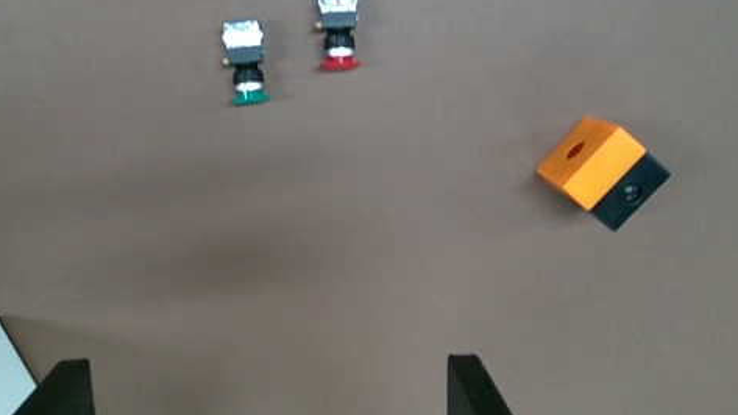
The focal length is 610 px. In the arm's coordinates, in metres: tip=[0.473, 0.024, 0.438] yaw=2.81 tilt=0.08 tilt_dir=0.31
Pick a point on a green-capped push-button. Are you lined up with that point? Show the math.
Green-capped push-button: pixel (244, 60)
Where the gripper would land: (324, 134)
Gap right in the picture ≈ -0.074 m
Gap up in the picture ≈ 0.075 m
Picture right, in the arm's axes = (cos(yaw), sin(yaw)) = (cos(2.81), sin(2.81)) = (-0.946, 0.326)
Picture up, in the arm's axes = (-sin(yaw), cos(yaw)) = (-0.326, -0.946)
Move = gap right × picture right + gap up × picture up = -0.074 × (-0.946, 0.326) + 0.075 × (-0.326, -0.946) = (0.046, -0.095) m
New position = tip + move = (0.473, 0.024) + (0.046, -0.095) = (0.519, -0.071) m
Distance to move = √(0.046² + (-0.095)²) = 0.106 m
Lined up (within 0.02 m)? 0.106 ≥ 0.02, so no
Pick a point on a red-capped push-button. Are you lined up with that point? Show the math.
Red-capped push-button: pixel (339, 28)
Where the gripper would land: (324, 134)
Gap right in the picture ≈ 0.015 m
Gap up in the picture ≈ 0.103 m
Picture right, in the arm's axes = (cos(yaw), sin(yaw)) = (cos(2.81), sin(2.81)) = (-0.946, 0.326)
Picture up, in the arm's axes = (-sin(yaw), cos(yaw)) = (-0.326, -0.946)
Move = gap right × picture right + gap up × picture up = 0.015 × (-0.946, 0.326) + 0.103 × (-0.326, -0.946) = (-0.048, -0.093) m
New position = tip + move = (0.473, 0.024) + (-0.048, -0.093) = (0.425, -0.069) m
Distance to move = √((-0.048)² + (-0.093)²) = 0.105 m
Lined up (within 0.02 m)? 0.105 ≥ 0.02, so no
